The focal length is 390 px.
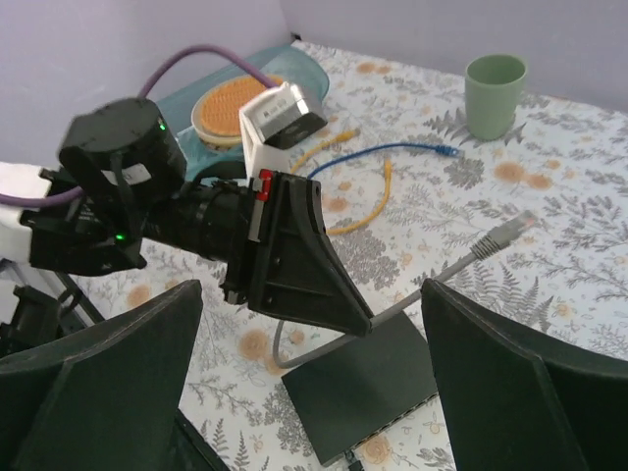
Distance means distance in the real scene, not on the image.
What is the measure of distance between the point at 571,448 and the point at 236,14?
960mm

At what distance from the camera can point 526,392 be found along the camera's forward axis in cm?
7.5

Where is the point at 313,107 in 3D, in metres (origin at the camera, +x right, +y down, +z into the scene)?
(-0.001, -0.092, 0.266)

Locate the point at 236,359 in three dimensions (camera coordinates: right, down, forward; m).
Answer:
(-0.097, 0.150, 0.482)

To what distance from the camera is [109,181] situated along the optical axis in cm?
25.4

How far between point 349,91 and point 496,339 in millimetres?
728

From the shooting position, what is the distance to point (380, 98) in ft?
2.337

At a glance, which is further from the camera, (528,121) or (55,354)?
(528,121)

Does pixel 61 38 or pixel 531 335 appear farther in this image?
pixel 61 38

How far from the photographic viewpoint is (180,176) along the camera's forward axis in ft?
0.908

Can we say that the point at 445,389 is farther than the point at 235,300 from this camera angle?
No

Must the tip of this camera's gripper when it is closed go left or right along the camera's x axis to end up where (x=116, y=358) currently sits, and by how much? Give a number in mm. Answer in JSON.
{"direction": "left", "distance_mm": 43}

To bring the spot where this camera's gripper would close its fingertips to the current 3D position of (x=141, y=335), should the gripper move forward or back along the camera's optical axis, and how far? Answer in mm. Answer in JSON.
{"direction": "back", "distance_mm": 52}

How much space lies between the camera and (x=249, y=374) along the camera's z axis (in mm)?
468

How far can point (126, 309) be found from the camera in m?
0.570

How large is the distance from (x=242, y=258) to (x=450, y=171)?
0.413 m

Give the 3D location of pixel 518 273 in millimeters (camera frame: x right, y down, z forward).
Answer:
(244, 40, 459)

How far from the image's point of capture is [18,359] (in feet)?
0.241

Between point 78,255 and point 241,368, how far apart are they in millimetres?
245

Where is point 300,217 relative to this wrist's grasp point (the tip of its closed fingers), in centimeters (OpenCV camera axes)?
(-0.8, -3.4, 11.4)

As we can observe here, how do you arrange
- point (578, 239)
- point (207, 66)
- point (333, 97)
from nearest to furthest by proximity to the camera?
1. point (578, 239)
2. point (333, 97)
3. point (207, 66)

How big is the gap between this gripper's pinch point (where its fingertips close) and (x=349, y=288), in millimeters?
128

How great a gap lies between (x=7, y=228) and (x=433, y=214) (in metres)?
0.468

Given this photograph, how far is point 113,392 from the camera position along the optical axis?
0.084 metres

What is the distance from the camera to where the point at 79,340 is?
8.6 cm

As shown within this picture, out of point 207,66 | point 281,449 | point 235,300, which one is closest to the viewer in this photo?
point 235,300

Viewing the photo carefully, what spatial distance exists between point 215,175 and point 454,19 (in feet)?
1.838
